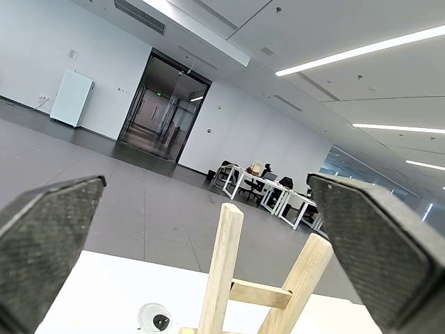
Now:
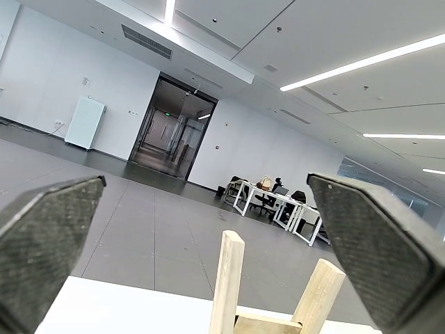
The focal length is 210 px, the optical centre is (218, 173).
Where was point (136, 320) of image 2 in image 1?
[135, 288]
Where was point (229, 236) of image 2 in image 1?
[228, 207]
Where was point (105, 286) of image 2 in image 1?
[103, 257]
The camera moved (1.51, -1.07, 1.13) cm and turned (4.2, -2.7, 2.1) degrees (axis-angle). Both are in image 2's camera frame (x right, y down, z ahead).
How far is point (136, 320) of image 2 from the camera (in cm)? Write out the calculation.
In image 1: (135, 288)
Lens distortion: small
Without the rotation = (135, 288) rotated by (-4.2, 2.7, -2.1) degrees = (147, 310)
Parallax in x = 147 - 136 = 11 px
Pixels from centre = 147 - 218 = -71 px
Depth = (focal length × move right - pixels from centre × move ahead) / parallax = (210 × 1.51 - (-71) × 1.13) / 11 = (317.1 - (-80.23)) / 11 = 397.33 / 11 = 36.1 cm
